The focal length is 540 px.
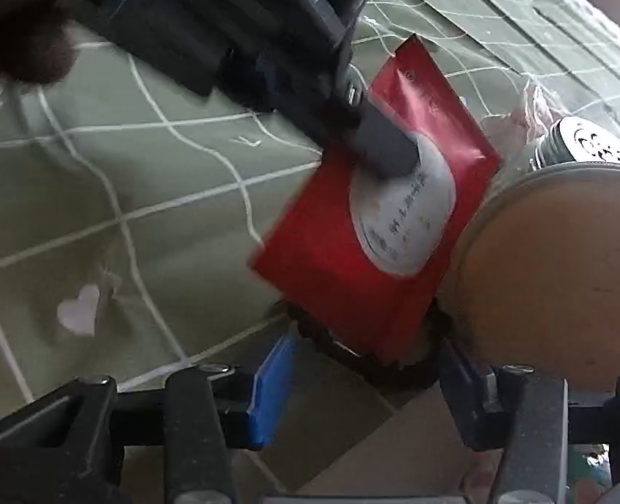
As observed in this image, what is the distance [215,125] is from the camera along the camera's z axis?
24.6 centimetres

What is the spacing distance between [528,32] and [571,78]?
0.088 m

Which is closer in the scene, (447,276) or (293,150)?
(447,276)

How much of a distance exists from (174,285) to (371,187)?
75 mm

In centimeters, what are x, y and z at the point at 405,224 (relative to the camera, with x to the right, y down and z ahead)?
(3.1, -0.9, 17.6)

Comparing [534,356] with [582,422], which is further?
[534,356]

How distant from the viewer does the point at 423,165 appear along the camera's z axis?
179 millimetres

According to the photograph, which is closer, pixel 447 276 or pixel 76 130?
pixel 447 276

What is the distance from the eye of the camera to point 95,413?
7.9cm

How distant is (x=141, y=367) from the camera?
16.2cm

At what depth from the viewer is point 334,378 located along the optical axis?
0.622ft

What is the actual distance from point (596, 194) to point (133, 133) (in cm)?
17.9

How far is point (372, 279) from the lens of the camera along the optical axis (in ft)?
0.559

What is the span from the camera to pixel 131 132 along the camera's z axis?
220 mm

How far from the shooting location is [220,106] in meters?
0.259

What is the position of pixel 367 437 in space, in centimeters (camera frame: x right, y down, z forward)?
(1.8, 6.3, 17.7)

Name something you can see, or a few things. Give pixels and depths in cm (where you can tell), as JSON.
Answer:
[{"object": "black hair ring", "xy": [400, 367]}, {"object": "red packet", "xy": [326, 262], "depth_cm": 16.5}, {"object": "round tan tin", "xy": [585, 276], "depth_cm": 16.3}]

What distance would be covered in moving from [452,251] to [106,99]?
0.528ft
